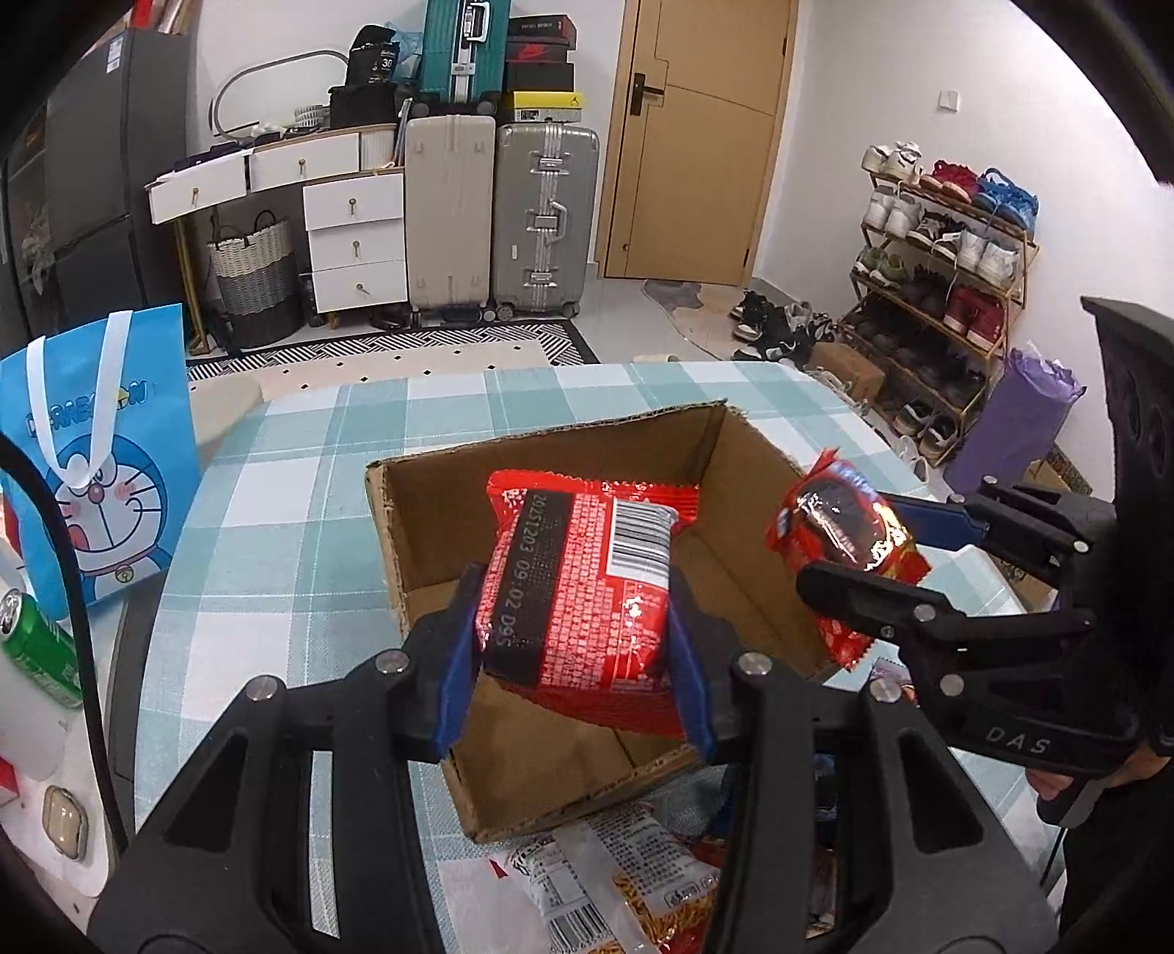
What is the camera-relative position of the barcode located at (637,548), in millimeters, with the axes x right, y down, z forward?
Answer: (17, 23, 117)
